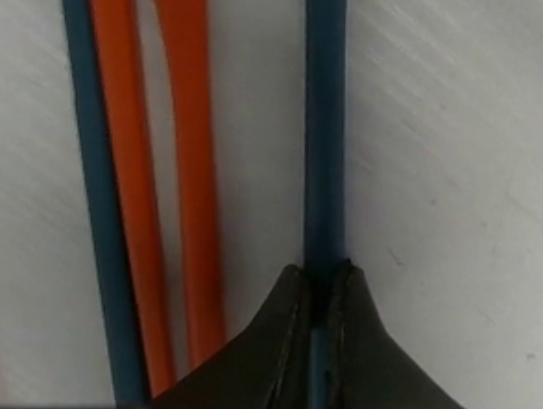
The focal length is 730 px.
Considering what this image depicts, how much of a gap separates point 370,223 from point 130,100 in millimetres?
51

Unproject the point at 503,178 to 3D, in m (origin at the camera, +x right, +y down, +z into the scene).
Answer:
(0.045, -0.005, 0.136)

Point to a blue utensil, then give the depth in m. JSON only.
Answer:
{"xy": [320, 26], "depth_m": 0.126}

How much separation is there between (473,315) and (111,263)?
76 millimetres

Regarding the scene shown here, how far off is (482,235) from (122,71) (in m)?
0.076

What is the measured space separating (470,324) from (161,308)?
6.6 cm

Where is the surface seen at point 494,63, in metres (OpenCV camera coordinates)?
(0.040, -0.025, 0.127)

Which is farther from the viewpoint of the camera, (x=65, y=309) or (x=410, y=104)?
(x=65, y=309)

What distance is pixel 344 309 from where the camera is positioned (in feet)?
0.381

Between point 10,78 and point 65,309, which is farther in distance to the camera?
point 65,309

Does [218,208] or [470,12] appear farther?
[218,208]

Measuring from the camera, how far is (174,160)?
0.467ft

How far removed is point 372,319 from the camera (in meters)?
0.112

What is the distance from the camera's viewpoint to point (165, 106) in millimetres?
138

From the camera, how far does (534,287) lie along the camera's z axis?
0.146 m

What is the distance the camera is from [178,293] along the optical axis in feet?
0.507

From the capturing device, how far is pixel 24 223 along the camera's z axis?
0.152 meters

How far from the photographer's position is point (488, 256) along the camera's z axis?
14.4 centimetres
